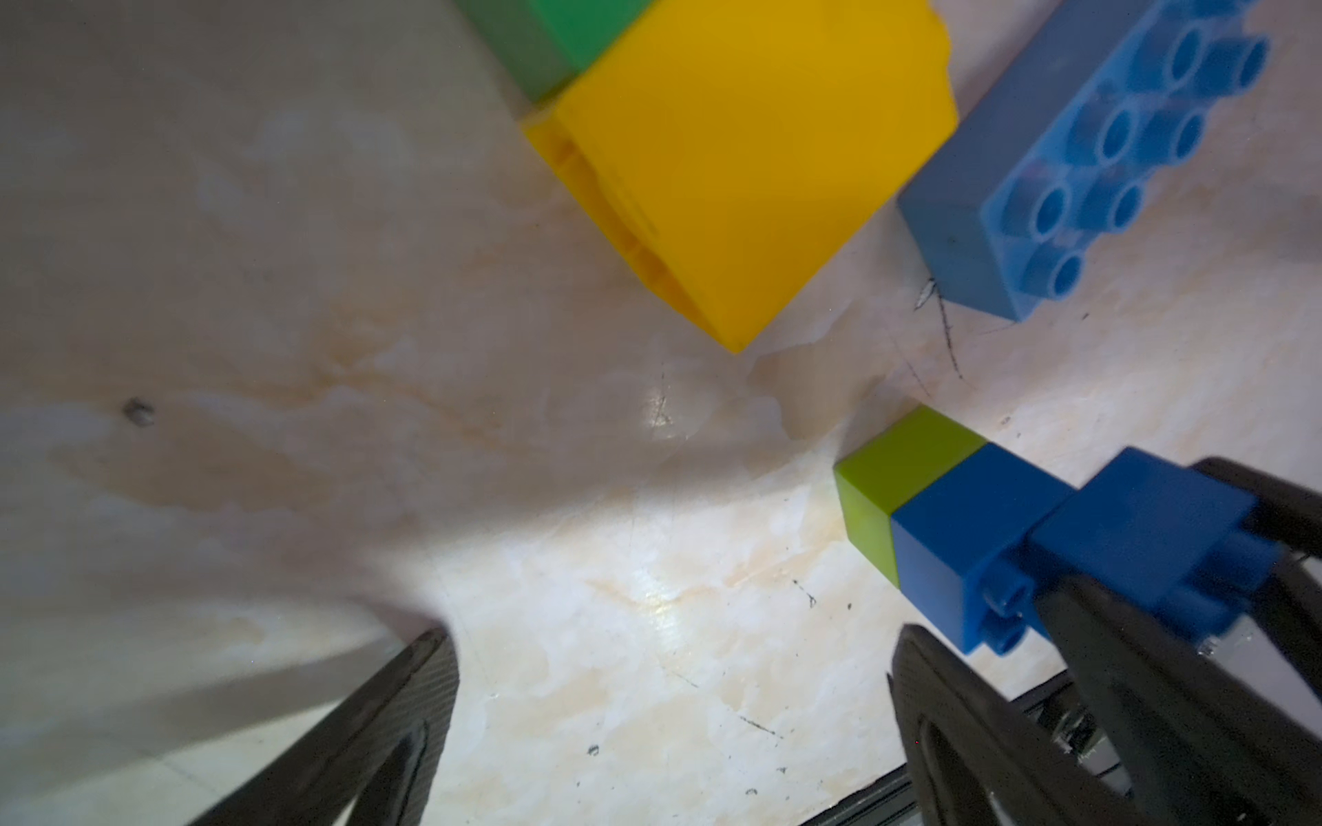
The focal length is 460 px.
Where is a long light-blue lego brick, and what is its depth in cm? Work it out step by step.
Location: (1095, 110)
Endpoints: (1007, 68), (1144, 187)
Apparent span = sqrt((1144 - 1007)^2 + (187 - 68)^2) = 181 px
Real span ≈ 3.4 cm
Distance from the camera = focal length * real span / apparent span = 460 * 3.4 / 181 = 8.6 cm
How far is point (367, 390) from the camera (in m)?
0.072
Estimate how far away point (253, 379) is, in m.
0.066
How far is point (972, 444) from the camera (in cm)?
11.2
